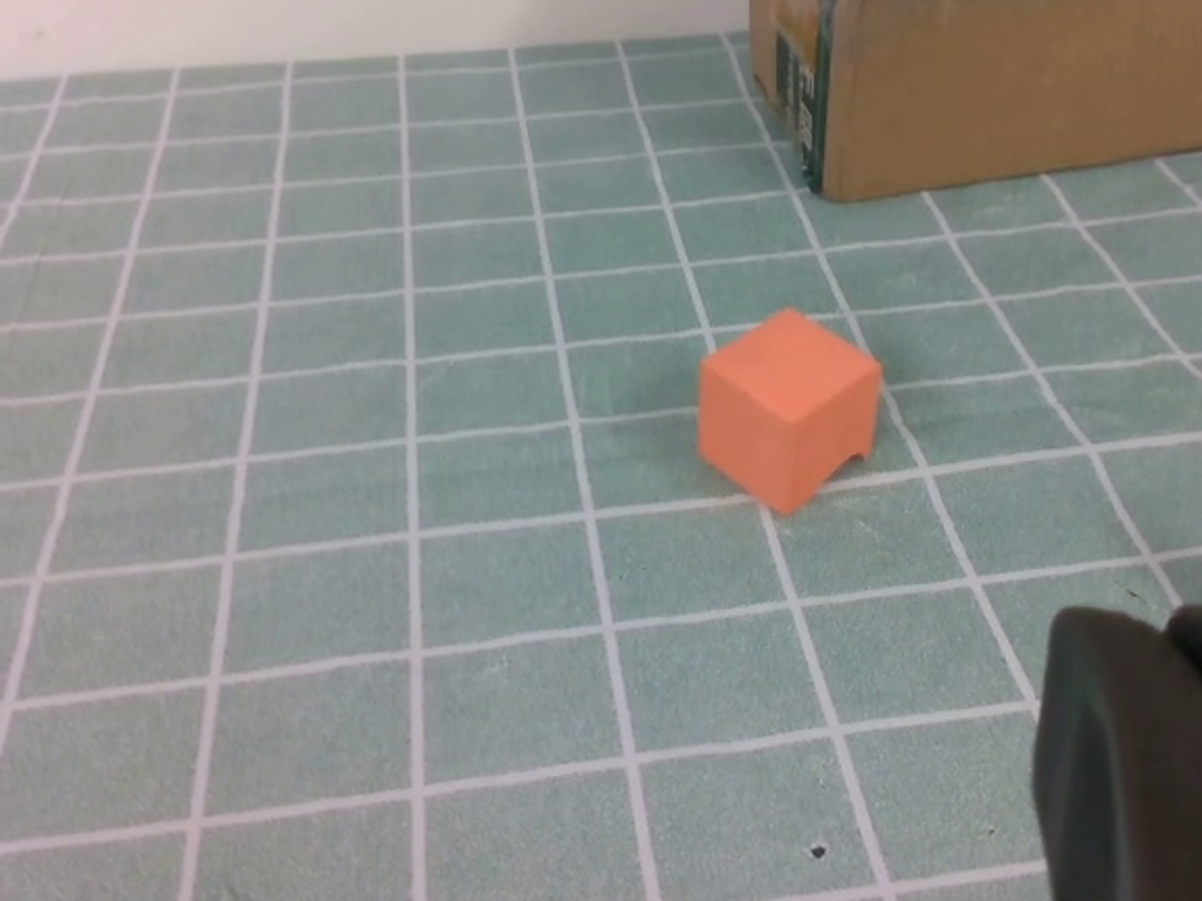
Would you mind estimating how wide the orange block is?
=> 5.0 centimeters
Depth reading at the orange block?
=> 33.4 centimeters
